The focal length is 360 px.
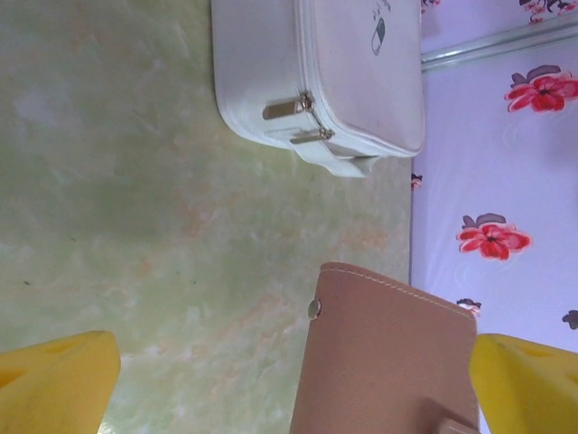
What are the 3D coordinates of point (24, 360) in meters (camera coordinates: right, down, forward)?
(-0.055, 0.030, 0.073)

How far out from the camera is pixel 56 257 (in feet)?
0.620

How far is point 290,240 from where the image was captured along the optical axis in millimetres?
364

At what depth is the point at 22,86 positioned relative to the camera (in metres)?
0.177

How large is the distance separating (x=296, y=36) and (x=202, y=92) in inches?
3.37

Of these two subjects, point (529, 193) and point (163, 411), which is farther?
point (529, 193)

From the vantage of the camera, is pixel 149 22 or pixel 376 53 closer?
pixel 149 22

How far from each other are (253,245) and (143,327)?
4.63 inches

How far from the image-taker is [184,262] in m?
0.257

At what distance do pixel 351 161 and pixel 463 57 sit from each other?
52.3 cm

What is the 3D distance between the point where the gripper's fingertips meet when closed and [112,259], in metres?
0.161

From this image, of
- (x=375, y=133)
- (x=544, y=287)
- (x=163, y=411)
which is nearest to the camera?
(x=163, y=411)

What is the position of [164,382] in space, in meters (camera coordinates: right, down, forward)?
(-0.086, 0.114, 0.243)

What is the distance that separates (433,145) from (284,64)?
58.6 cm

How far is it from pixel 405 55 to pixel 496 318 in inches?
20.27

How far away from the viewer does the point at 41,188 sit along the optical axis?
0.601ft

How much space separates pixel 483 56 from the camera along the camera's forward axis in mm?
680

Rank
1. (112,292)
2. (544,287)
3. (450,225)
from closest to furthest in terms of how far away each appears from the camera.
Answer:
(112,292) < (544,287) < (450,225)

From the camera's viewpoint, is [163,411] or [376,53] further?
[376,53]

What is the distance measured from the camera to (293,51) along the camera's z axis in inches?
9.04

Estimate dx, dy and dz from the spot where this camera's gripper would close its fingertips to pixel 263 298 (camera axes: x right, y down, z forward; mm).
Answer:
(-25, 46, 234)

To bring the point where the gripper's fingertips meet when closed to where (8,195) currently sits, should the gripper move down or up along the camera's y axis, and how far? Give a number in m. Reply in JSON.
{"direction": "up", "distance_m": 0.040}

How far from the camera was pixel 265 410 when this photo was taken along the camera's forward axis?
1.081 feet

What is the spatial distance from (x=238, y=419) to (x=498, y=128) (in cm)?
66.3

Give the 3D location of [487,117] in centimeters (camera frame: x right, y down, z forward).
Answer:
(38.2, -19.2, 67.8)

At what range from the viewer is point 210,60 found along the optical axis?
0.277m

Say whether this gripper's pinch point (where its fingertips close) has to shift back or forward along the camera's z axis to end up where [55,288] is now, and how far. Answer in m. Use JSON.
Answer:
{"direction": "forward", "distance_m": 0.093}
